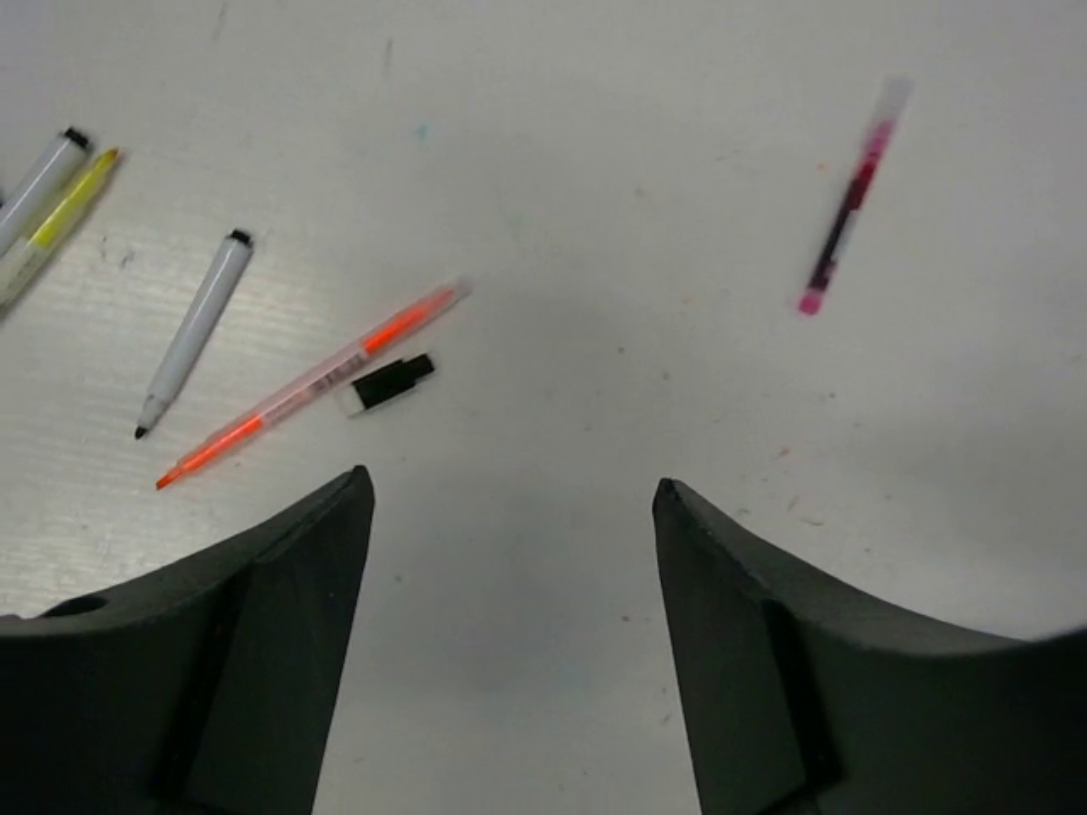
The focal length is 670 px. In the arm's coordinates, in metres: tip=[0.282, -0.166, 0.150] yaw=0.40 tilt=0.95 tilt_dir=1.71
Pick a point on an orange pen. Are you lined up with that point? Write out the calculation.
Orange pen: at (349, 360)
Going straight down, the gripper lands at: (416, 458)
Error right in the picture ≈ -0.029 m
Error up in the picture ≈ 0.041 m
Picture right, in the arm's axes = (cos(yaw), sin(yaw)) = (cos(0.40), sin(0.40)) = (0.921, 0.389)
Picture up, in the arm's axes = (-sin(yaw), cos(yaw)) = (-0.389, 0.921)
Move = error right × picture right + error up × picture up = -0.029 × (0.921, 0.389) + 0.041 × (-0.389, 0.921) = (-0.043, 0.026) m
Goal = tip + move = (0.282, -0.166) + (-0.043, 0.026) = (0.239, -0.140) m
Length of the move = √((-0.043)² + 0.026²) = 0.050 m
Lined up (within 0.02 m)? 0.050 ≥ 0.02, so no
